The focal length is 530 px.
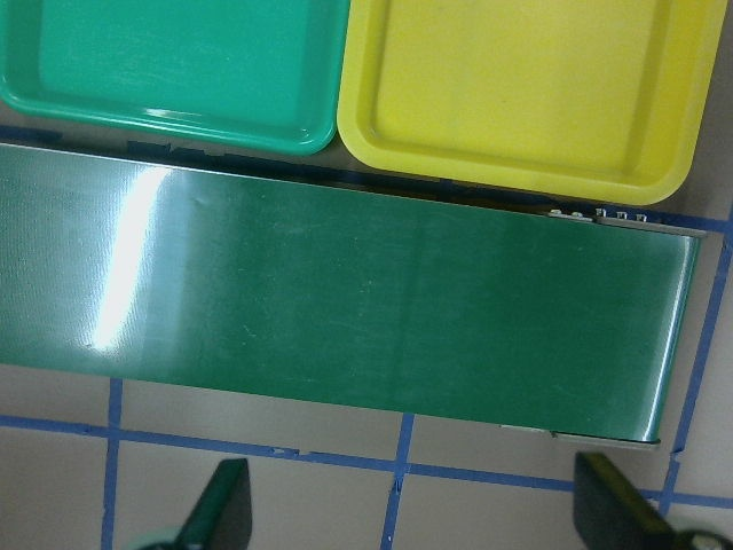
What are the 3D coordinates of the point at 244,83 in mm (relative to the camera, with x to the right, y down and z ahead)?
(-98, -143, 403)

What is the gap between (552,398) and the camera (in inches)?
14.95

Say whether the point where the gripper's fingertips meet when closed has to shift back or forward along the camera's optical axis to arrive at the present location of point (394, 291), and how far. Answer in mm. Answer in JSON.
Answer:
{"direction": "forward", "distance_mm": 207}

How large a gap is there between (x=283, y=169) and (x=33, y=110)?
0.596 ft

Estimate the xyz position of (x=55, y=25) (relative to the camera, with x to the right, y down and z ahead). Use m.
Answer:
(-0.237, -0.184, 0.392)

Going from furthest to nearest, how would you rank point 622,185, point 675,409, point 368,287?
point 675,409, point 622,185, point 368,287

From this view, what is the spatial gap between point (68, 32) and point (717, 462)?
638 mm

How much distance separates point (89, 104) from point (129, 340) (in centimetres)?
17.7

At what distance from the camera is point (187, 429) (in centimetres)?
44.9

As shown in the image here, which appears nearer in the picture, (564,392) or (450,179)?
(564,392)

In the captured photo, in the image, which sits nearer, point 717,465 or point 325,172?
point 325,172

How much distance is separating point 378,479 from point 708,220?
0.35 meters

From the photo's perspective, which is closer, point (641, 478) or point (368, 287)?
point (368, 287)

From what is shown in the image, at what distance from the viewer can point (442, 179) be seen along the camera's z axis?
416mm

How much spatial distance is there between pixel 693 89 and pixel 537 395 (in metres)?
0.25

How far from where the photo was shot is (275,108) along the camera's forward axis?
1.333 feet

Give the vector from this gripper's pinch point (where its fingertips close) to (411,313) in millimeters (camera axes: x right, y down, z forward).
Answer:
(16, -31, 210)

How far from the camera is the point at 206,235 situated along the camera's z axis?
0.36 meters

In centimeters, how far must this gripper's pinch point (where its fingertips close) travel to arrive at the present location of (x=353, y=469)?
31.8

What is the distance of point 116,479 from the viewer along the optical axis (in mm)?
456

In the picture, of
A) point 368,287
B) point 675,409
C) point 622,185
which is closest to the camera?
point 368,287

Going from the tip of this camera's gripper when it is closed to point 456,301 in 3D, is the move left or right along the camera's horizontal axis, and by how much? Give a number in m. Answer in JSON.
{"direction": "right", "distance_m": 0.047}

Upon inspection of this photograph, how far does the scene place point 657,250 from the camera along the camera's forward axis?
36.3 cm

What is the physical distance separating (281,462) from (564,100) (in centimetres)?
37.6

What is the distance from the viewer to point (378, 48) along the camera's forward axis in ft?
1.30

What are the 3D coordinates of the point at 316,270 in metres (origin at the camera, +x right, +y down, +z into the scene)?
(-0.039, 0.000, 0.364)

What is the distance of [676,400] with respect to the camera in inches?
17.75
